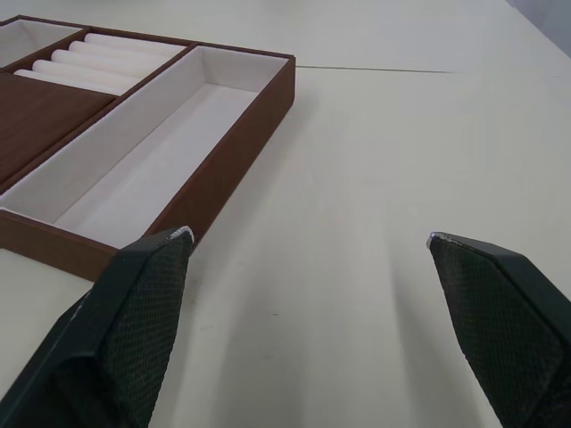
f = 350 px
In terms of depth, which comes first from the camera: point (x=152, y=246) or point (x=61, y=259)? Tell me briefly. Point (x=152, y=246) is closest.
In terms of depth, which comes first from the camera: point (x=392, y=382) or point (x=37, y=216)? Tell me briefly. Point (x=392, y=382) is closest.
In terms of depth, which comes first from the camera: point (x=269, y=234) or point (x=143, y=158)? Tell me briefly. Point (x=269, y=234) is closest.
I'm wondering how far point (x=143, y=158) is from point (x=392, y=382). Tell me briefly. It comes to 15.4 centimeters.
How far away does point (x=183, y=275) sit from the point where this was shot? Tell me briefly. Close to 9.3 centimeters.
